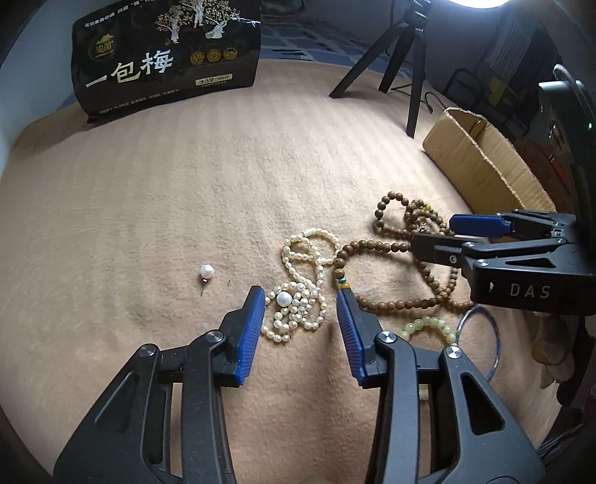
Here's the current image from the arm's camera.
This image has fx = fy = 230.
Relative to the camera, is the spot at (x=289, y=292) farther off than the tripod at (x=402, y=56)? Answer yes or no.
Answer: No.
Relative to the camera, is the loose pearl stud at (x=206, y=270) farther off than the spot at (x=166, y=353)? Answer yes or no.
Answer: Yes.
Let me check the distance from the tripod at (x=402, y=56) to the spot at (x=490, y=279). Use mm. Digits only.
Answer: 341
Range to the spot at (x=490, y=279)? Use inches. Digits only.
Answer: 2.9
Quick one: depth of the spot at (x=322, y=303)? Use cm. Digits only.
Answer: 13.1
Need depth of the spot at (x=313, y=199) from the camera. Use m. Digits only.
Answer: 0.169
